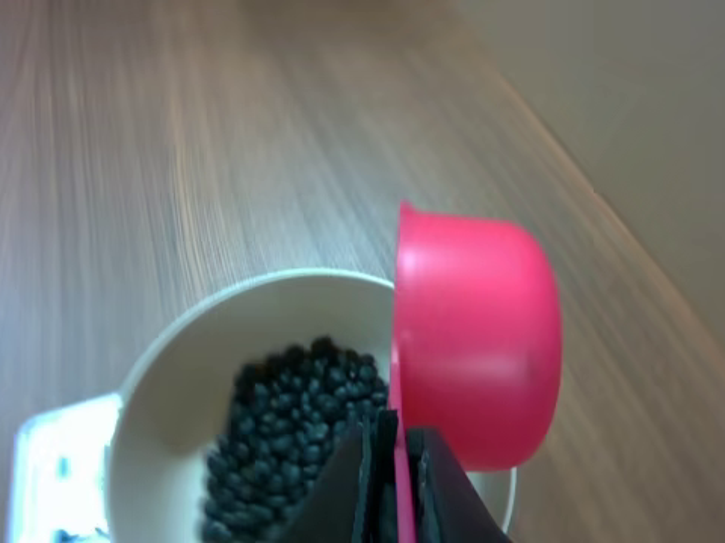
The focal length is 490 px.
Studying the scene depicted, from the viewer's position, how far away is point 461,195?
1.458 feet

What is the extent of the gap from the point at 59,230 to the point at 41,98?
180 millimetres

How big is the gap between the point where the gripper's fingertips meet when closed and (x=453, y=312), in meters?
0.044

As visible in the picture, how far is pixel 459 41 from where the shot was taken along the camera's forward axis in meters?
0.610

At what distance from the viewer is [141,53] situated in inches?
21.50

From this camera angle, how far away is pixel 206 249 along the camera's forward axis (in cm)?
39.2

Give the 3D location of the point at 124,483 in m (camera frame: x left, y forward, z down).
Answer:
(0.095, 0.202, 0.085)

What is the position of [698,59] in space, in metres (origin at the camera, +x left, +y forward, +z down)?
(-0.244, 0.336, -0.154)

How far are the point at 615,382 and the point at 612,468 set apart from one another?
0.207ft

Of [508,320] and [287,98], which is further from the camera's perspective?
[287,98]

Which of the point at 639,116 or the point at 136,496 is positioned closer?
the point at 136,496

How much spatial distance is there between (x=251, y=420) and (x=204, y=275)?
15.4 cm

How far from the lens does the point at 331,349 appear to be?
0.284 m

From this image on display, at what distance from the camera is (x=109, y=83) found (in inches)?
20.06

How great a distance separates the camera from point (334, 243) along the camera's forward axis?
40.3 centimetres

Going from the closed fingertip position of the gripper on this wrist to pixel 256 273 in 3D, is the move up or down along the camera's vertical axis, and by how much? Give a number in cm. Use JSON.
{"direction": "up", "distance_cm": 3.3}

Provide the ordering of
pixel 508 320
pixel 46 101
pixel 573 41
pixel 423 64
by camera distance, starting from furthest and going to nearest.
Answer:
pixel 423 64 > pixel 46 101 > pixel 573 41 > pixel 508 320

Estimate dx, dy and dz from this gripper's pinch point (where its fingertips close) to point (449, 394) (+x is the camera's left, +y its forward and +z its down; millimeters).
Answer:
(-16, 30, -3)

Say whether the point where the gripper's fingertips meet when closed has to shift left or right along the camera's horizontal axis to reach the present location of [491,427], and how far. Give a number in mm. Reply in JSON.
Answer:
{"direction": "right", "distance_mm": 28}

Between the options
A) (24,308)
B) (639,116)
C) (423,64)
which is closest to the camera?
(24,308)

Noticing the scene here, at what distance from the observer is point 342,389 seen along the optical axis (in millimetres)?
268

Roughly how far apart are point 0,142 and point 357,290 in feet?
1.275

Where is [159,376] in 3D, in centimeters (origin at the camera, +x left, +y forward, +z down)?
(9.2, 22.9, 4.8)

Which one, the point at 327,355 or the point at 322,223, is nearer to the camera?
the point at 327,355

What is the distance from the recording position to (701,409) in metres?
0.330

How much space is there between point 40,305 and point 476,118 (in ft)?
1.400

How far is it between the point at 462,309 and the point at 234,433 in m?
0.174
